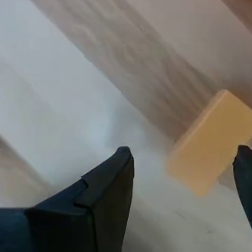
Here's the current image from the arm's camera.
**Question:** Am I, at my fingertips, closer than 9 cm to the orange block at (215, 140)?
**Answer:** yes

